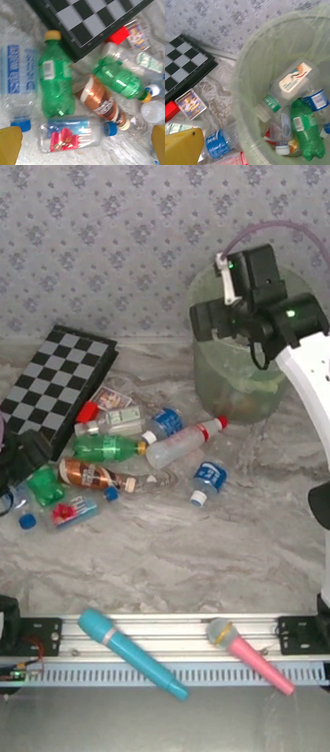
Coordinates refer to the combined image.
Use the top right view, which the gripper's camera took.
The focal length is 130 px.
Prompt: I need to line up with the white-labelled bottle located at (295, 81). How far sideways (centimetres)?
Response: Right 5.7 centimetres.

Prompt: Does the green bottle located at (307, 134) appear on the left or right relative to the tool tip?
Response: Right.

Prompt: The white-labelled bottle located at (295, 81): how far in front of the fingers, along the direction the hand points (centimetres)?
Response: Approximately 18.6 centimetres.

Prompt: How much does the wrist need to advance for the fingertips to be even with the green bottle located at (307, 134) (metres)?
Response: Approximately 0.155 metres.

